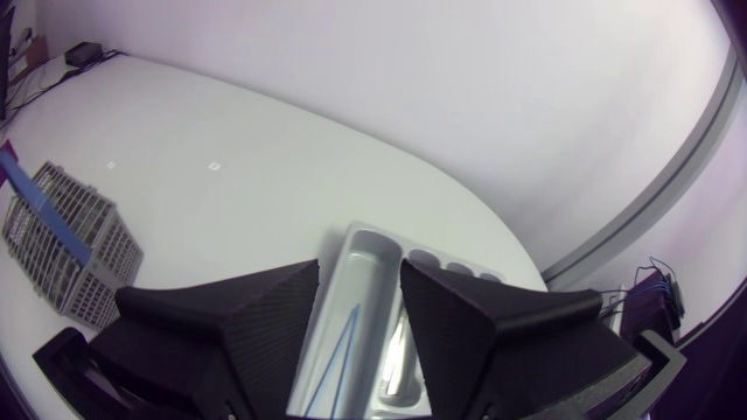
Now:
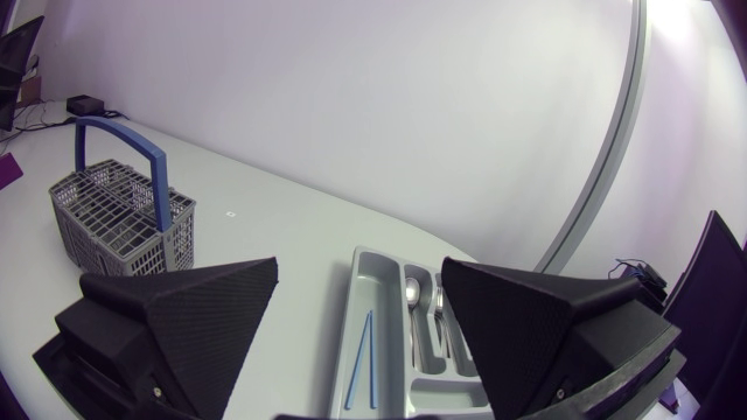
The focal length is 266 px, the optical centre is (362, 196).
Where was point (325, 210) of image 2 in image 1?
[332, 150]
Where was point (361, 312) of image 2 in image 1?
[345, 302]
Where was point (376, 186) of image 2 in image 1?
[401, 119]
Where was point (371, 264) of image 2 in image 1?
[369, 242]
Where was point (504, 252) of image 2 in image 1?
[541, 216]
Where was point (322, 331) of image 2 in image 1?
hidden
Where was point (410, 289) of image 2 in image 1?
hidden
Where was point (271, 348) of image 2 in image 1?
hidden
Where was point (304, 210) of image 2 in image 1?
[305, 151]
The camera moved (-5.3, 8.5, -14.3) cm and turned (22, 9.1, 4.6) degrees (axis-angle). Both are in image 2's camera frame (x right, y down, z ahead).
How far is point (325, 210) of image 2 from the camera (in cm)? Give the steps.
In image 1: (332, 150)
Lens distortion: small
With the camera's turn undone = (332, 150) rotated by (-22, -9.1, -4.6) degrees = (288, 258)
Shift in y = 258 - 210 = 48 px
Pixels from centre = 258 - 196 = 62 px
Depth = (focal length × move down - pixels from centre × move ahead) / shift = (266 × 8.5 - 62 × (-14.3)) / 48 = (2261 - (-886.6)) / 48 = 3147.6 / 48 = 65.6 cm
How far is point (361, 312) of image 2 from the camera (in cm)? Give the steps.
In image 1: (345, 302)
Lens distortion: too large to triangulate
Depth by eye ≈ 40.2 cm
